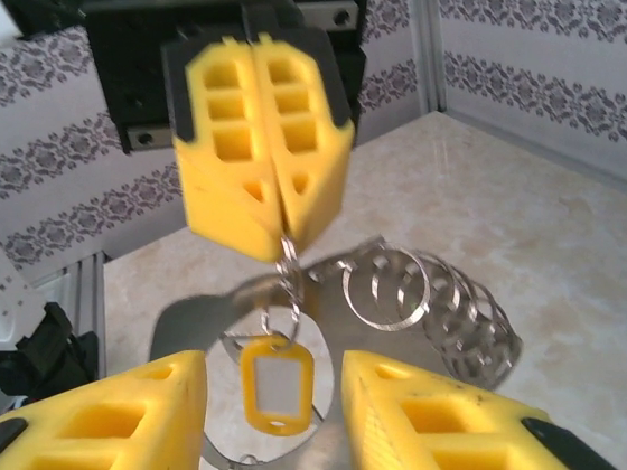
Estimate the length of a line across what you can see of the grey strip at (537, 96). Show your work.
Real size ≈ 6.1 cm
Edges: (533, 111), (545, 75)
Size in the image = sqrt((545 - 533)^2 + (111 - 75)^2) = 38 px
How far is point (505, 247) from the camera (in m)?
0.550
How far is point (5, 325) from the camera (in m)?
0.441
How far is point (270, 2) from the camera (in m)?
0.148
